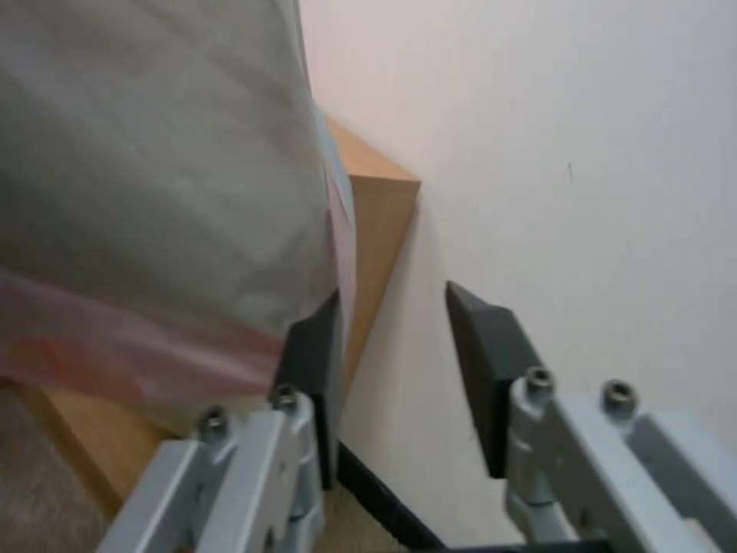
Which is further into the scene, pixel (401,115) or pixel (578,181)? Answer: pixel (401,115)
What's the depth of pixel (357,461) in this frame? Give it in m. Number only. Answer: 0.714
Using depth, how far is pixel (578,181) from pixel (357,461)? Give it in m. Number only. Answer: 0.519
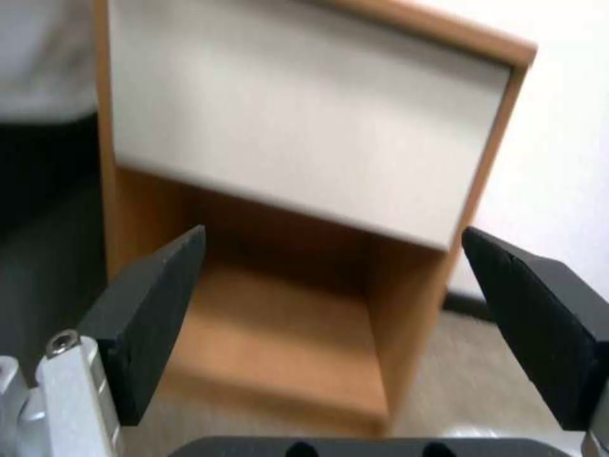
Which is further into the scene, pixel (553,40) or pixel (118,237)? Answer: pixel (553,40)
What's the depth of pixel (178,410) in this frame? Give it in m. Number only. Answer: 0.438
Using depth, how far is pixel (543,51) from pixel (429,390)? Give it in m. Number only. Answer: 0.530
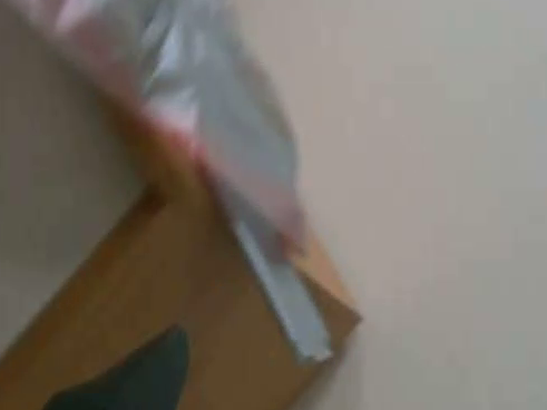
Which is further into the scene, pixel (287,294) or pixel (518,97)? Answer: pixel (518,97)
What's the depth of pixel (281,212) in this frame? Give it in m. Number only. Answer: 0.300
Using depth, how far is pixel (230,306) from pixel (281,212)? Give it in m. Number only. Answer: 0.079
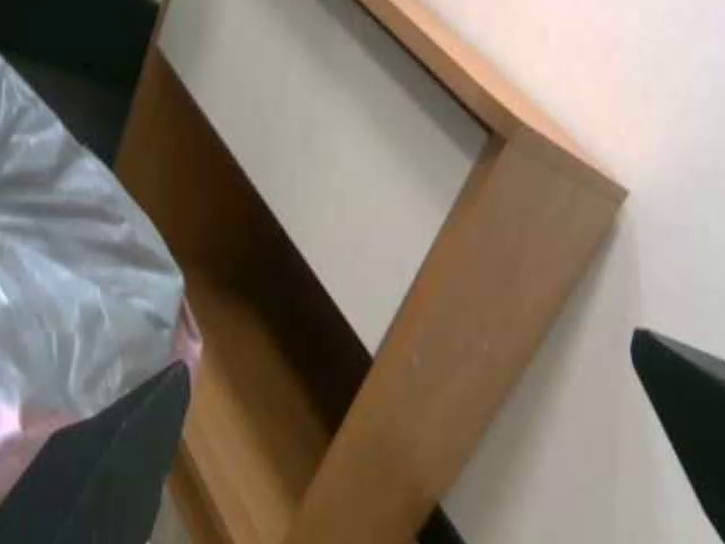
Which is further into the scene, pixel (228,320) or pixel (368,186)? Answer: pixel (228,320)
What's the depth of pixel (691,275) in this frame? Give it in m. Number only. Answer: 0.572
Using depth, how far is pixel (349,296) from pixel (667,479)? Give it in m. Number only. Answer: 0.411
